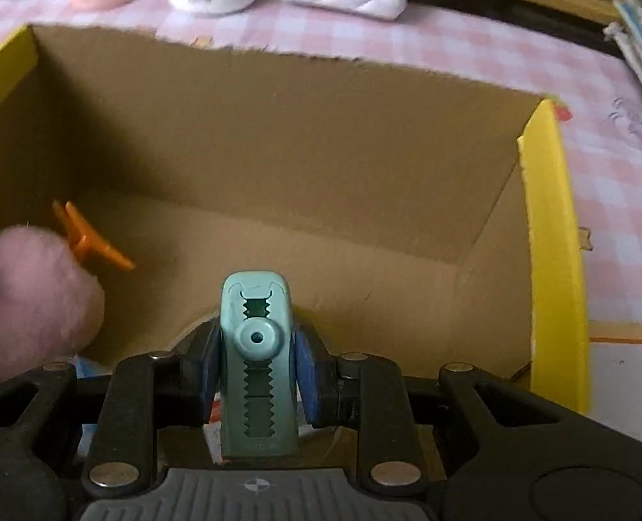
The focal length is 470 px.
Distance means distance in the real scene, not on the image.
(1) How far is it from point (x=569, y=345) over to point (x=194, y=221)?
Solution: About 21.1 cm, straight-line.
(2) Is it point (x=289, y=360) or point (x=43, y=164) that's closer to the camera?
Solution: Point (x=289, y=360) is closer.
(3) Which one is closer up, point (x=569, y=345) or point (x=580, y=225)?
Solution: Closer: point (x=569, y=345)
